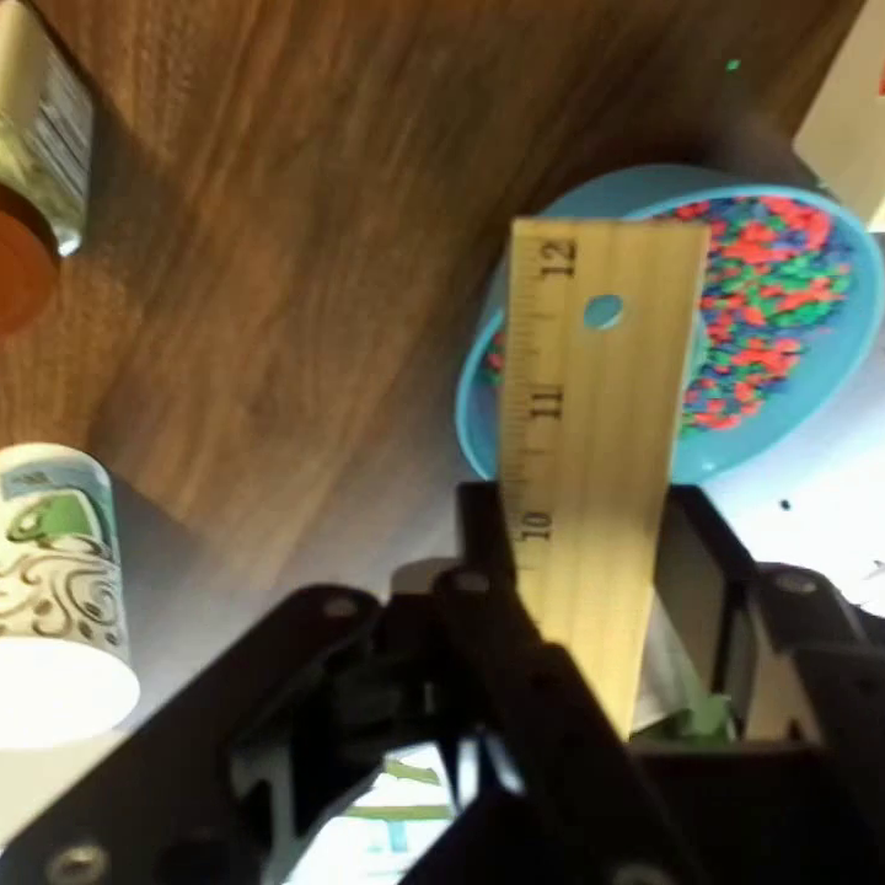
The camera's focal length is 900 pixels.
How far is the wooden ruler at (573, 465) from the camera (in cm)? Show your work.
True span ≈ 2.9 cm
Edges: (499, 454), (665, 479)
Apparent span = sqrt((665 - 499)^2 + (479 - 454)^2) = 168 px
Depth = focal length * true span / apparent span = 900 * 2.9 / 168 = 15.5 cm
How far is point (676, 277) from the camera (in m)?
0.143
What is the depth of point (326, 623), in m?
0.114
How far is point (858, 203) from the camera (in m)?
0.337
